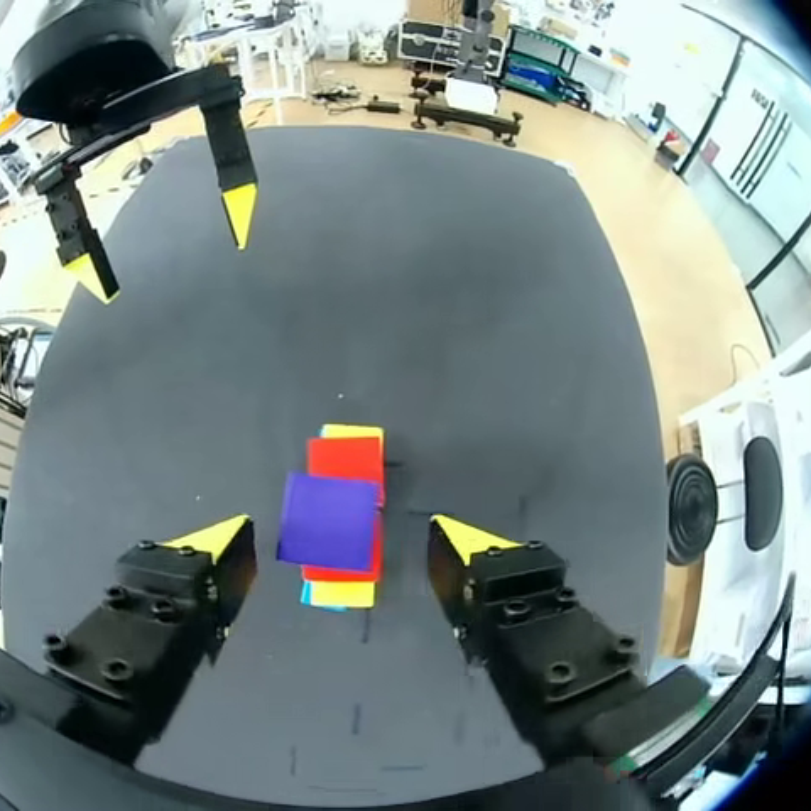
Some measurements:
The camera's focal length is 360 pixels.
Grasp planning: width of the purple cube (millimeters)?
30 millimetres
